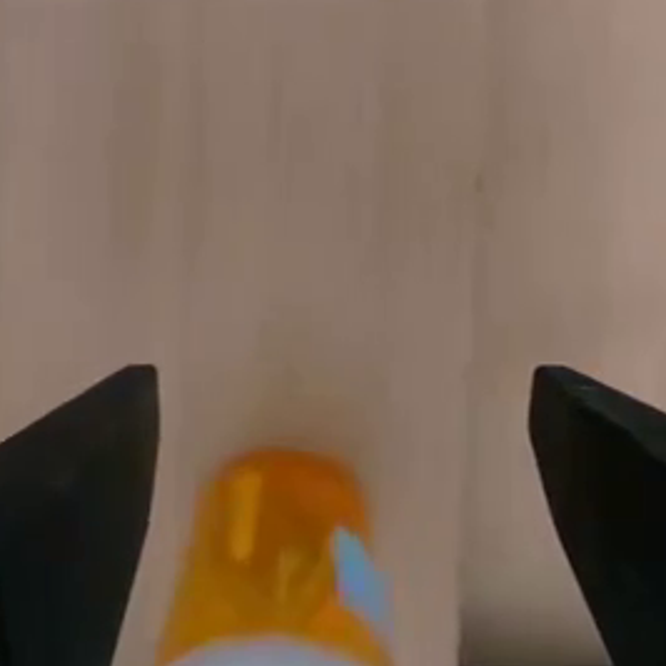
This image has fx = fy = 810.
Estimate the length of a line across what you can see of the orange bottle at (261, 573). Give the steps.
Actual span ≈ 3.6 cm
Endpoints: (180, 573), (380, 573)
Span in the image = 380 - 180 = 200 px
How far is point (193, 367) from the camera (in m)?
0.169
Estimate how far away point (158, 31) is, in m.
0.149
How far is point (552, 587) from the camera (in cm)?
23.2
